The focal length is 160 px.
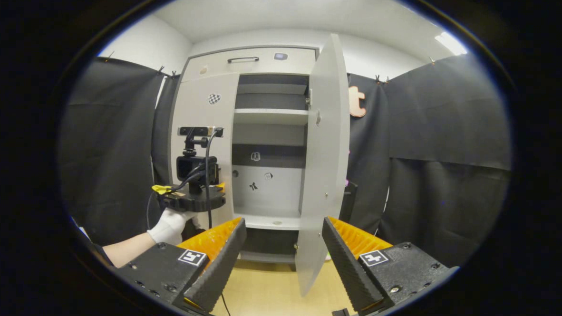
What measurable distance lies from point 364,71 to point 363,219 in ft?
4.688

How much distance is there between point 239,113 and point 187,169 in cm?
27.6

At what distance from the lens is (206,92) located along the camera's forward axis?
43.3 centimetres

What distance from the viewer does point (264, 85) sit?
53.8 cm

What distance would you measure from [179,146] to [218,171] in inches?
7.29

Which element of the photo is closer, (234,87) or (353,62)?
(234,87)

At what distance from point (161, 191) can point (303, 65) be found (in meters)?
0.558

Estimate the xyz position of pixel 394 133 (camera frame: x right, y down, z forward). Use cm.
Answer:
(85.8, -22.0, 90.4)

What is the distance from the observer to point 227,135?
444 mm

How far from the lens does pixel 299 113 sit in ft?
1.421

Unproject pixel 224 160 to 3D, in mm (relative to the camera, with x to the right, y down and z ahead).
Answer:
(-176, 8, 451)

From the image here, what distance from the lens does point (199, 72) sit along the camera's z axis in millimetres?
426

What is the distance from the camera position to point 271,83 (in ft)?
1.694

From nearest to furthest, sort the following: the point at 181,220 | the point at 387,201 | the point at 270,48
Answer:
the point at 181,220
the point at 270,48
the point at 387,201

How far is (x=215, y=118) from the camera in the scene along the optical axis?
17.34 inches

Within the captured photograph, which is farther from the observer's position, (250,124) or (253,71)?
(250,124)

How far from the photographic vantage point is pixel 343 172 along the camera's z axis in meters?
0.198
